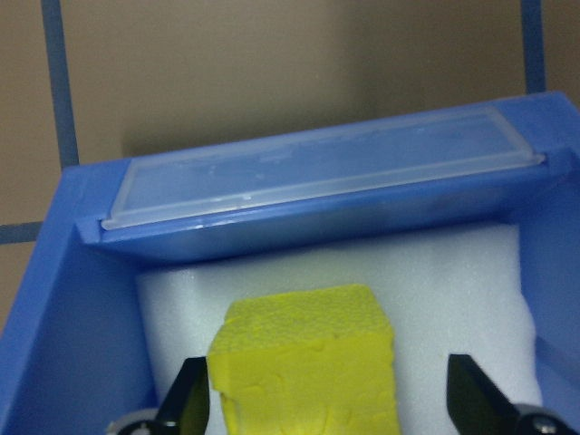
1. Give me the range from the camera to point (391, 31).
8 in.
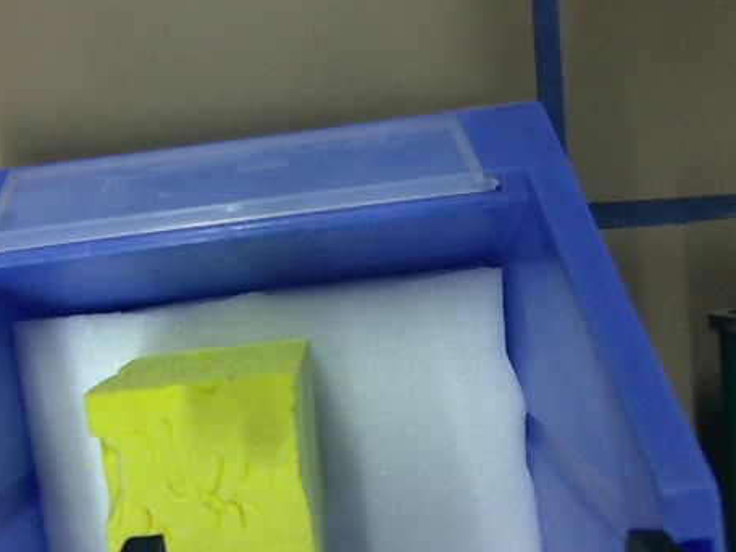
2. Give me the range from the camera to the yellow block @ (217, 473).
8 in.
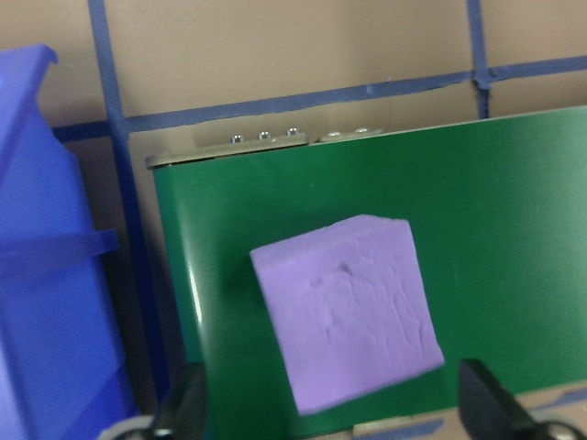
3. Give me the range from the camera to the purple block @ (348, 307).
6 in.
